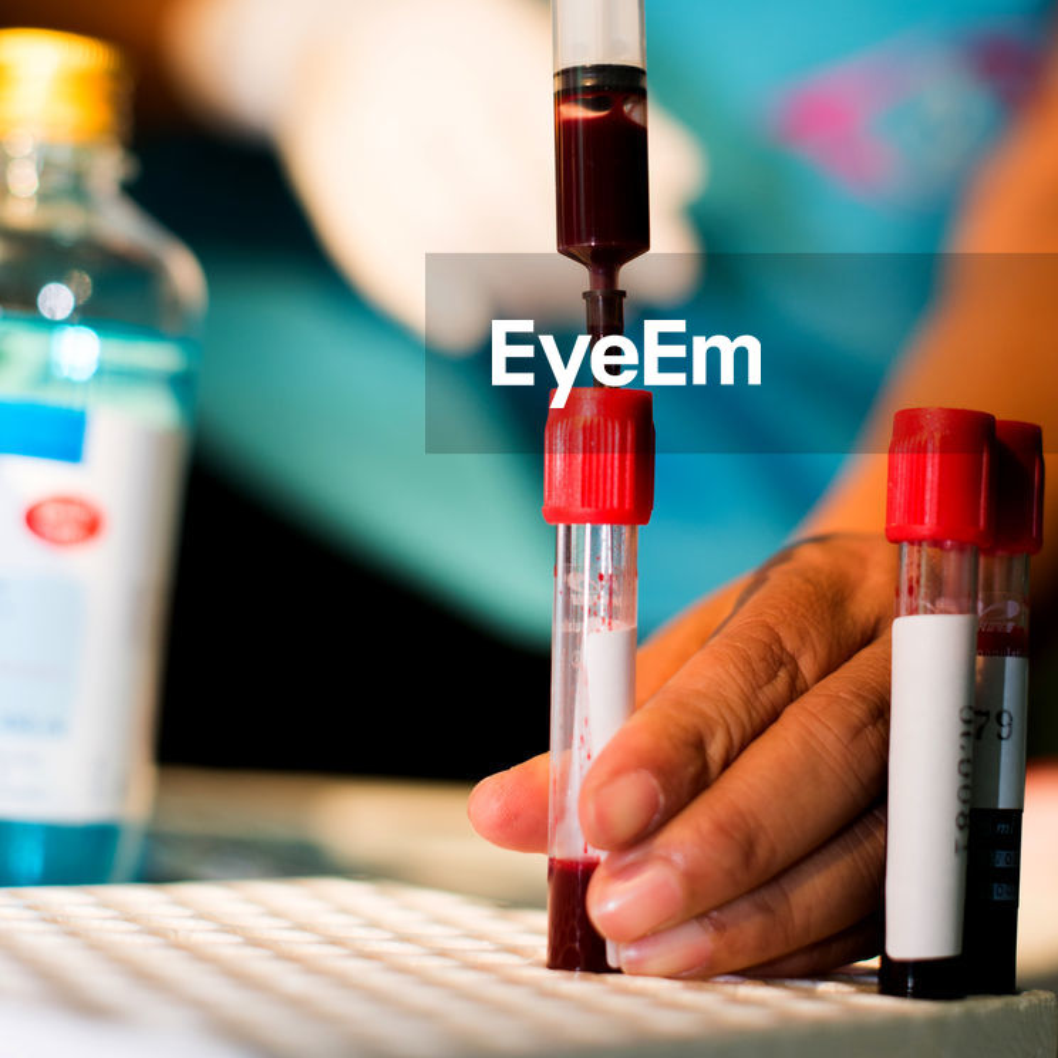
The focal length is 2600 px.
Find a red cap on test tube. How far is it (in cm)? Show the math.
Position in the image: (940, 475)
Edges: (930, 541), (949, 410)
Size in the image = √((949 − 930)² + (541 − 410)²) = 132 px
Physical size ≈ 2.0 cm
Depth = focal length × physical size / size in the image = 2600 × 2.0 / 132 = 39.4 cm
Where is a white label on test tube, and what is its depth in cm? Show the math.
Position in the image: (929, 782)
Edges: (922, 957), (936, 615)
Size in the image = √((936 − 922)² + (957 − 615)²) = 342 px
Physical size ≈ 5.0 cm
Depth = focal length × physical size / size in the image = 2600 × 5.0 / 342 = 38.0 cm
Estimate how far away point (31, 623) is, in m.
0.522
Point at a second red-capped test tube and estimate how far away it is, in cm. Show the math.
Position in the image: (934, 688)
Edges: (923, 994), (946, 410)
Size in the image = √((946 − 923)² + (994 − 410)²) = 584 px
Physical size ≈ 8.6 cm
Depth = focal length × physical size / size in the image = 2600 × 8.6 / 584 = 38.3 cm
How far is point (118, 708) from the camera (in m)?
0.538
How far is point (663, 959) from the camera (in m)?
0.390
